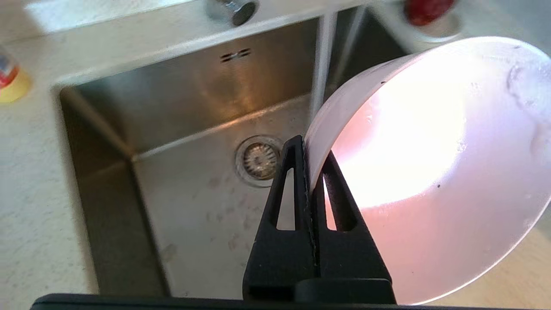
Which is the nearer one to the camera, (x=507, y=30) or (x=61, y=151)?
(x=61, y=151)

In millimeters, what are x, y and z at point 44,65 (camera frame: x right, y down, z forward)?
(-306, -125, 366)

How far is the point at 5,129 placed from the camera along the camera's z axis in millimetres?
319

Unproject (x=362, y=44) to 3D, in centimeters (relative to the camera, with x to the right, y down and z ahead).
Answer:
(16.8, -21.9, 52.8)

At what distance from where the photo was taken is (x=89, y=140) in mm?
383

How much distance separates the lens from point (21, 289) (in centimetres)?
25.0

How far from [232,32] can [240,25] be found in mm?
17

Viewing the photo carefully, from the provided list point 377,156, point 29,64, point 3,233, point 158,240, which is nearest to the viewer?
point 377,156

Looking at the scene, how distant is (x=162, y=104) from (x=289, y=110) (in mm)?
267

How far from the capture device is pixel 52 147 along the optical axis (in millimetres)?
313

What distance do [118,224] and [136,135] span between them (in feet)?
0.607

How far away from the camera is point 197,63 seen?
0.432 meters

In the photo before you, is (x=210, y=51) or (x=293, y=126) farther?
(x=293, y=126)

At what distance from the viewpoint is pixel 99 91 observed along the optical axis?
391 millimetres

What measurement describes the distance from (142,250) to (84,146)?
0.563 feet

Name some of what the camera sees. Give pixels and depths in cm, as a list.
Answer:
- sink (189, 142): 56.7 cm

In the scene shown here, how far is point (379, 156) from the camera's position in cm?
18.5

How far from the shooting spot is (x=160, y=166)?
54.2cm
